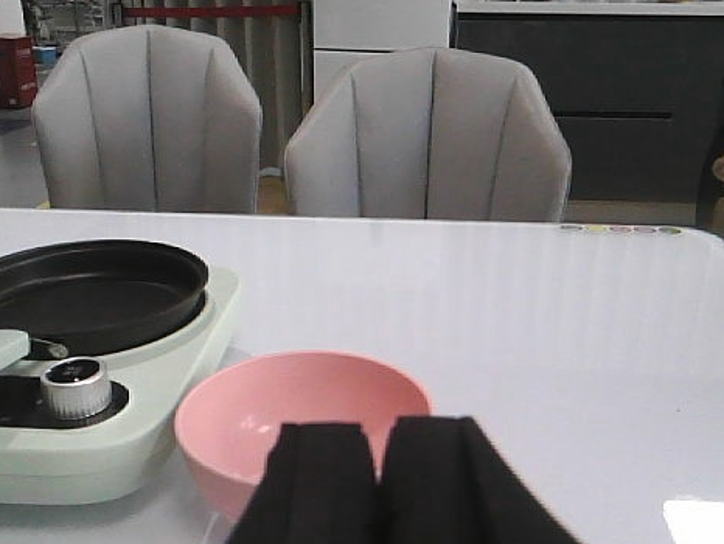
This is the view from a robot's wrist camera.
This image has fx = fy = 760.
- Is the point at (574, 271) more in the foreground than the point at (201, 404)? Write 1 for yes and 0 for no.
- 0
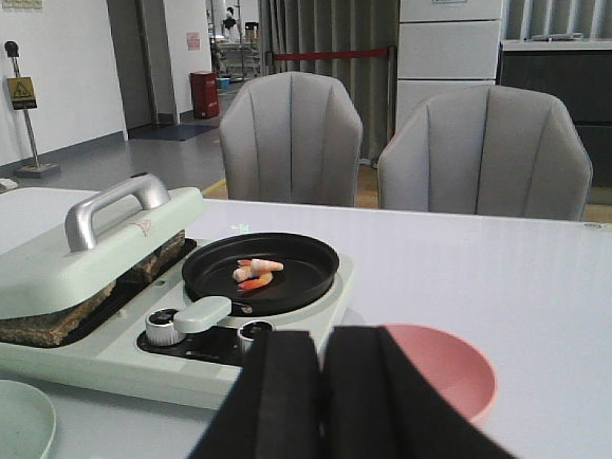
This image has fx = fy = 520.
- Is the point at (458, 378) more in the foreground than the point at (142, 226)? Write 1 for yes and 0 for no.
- 1
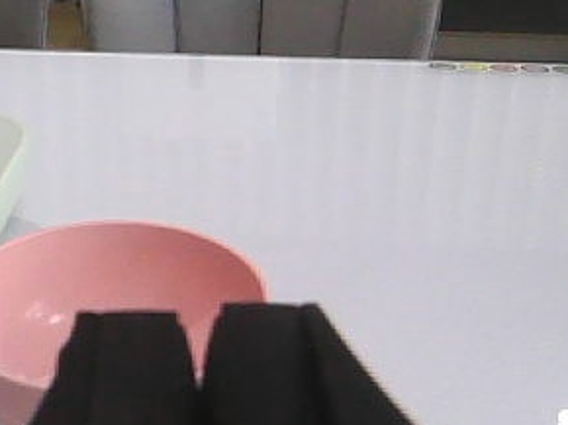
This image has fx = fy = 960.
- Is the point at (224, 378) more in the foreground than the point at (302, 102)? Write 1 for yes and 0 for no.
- 1
